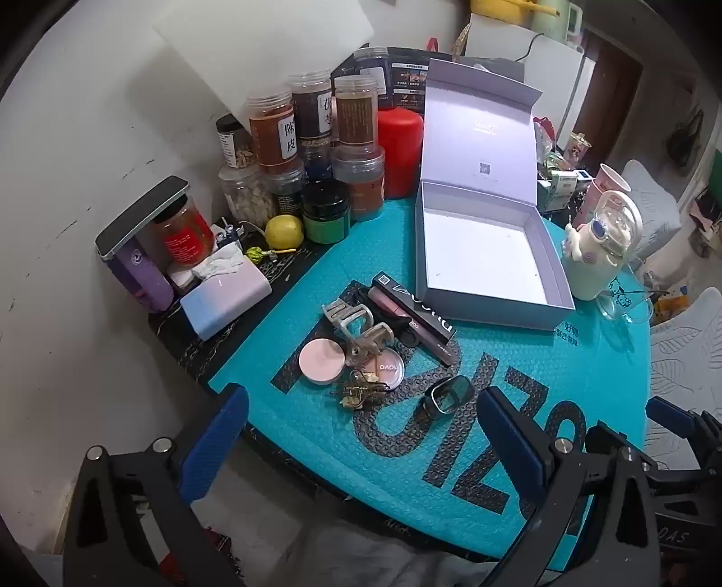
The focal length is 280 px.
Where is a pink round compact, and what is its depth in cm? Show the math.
Position in the image: (321, 360)
Opposite edges: (301, 349), (341, 372)
Size in the image = sqrt((341 - 301)^2 + (372 - 349)^2) = 46 px
True size ≈ 5.0 cm
Depth = focal length * true size / size in the image = 280 * 5.0 / 46 = 30.4 cm
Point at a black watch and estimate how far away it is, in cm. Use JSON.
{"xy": [446, 394], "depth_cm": 29.5}
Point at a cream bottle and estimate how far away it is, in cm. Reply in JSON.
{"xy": [595, 252], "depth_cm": 29.4}
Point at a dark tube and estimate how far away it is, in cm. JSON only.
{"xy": [387, 305], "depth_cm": 33.0}
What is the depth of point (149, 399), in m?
0.421
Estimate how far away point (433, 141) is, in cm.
40.0
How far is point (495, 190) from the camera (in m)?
0.408
